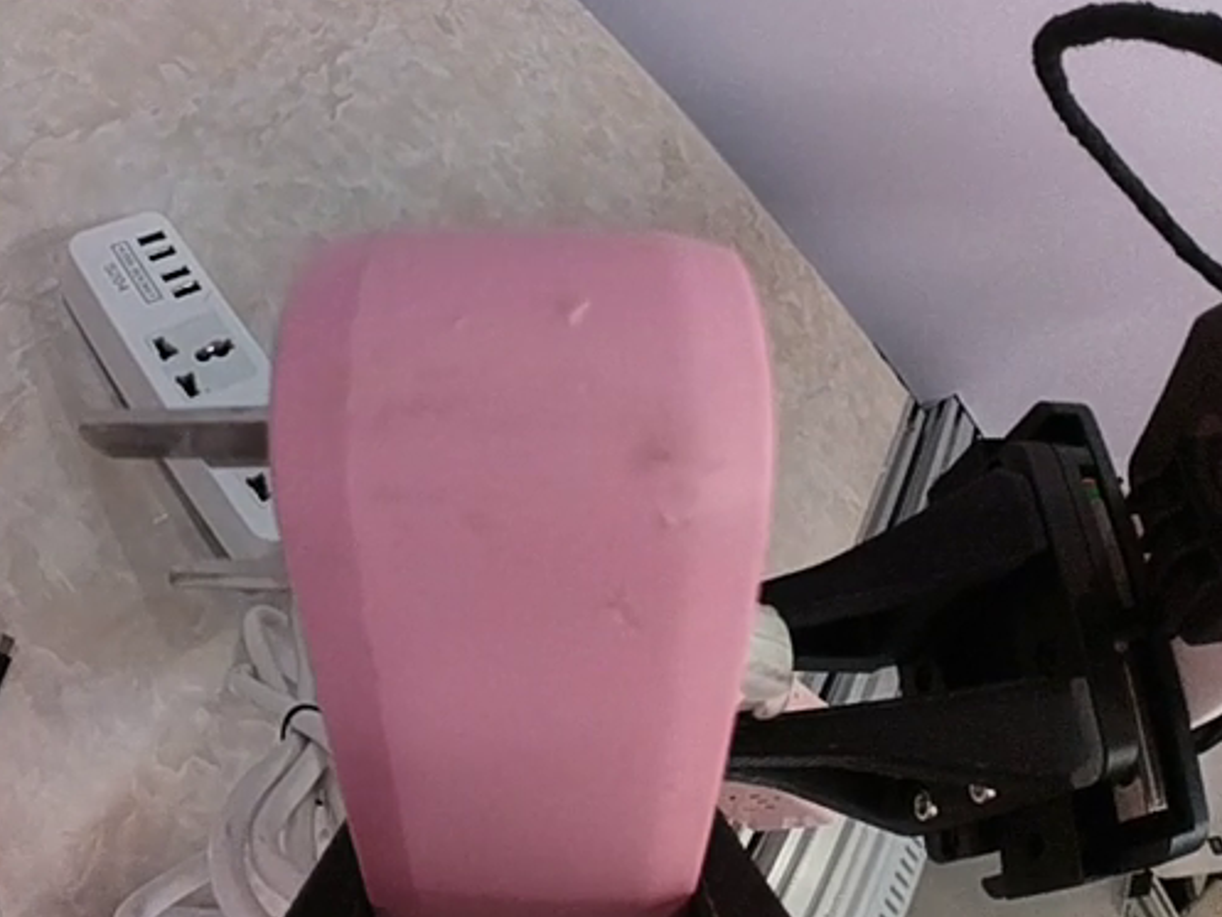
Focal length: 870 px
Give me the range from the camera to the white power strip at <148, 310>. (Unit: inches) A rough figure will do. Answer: 13
